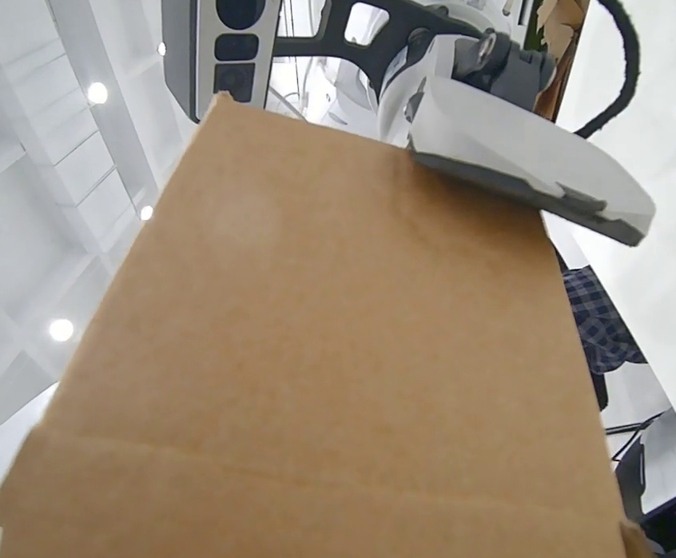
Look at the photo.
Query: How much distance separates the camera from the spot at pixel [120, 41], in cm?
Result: About 452.6 cm.
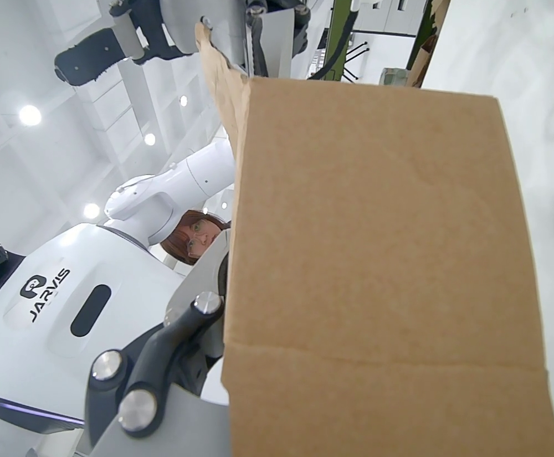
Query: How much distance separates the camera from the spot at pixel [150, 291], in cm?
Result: About 36.6 cm.
